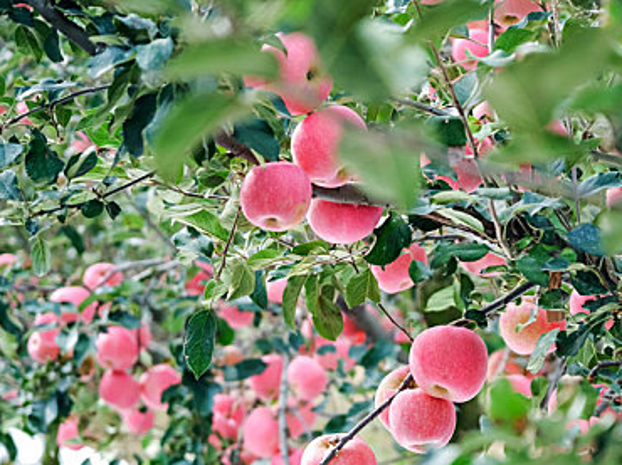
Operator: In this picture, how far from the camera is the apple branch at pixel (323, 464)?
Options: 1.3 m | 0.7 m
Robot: 1.3 m
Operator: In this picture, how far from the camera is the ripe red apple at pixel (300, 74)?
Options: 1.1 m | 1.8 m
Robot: 1.1 m
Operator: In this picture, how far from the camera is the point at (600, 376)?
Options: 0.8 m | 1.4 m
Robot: 1.4 m
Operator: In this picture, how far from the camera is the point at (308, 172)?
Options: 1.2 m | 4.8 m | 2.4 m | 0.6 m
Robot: 1.2 m
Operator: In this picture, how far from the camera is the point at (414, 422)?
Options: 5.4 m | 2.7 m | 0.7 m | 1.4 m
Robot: 1.4 m
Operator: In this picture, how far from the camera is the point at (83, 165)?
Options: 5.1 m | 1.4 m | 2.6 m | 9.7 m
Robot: 1.4 m
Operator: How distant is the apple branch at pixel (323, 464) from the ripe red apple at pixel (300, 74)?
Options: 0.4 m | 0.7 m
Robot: 0.4 m
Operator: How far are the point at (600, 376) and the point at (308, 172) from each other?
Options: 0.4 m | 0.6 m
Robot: 0.4 m
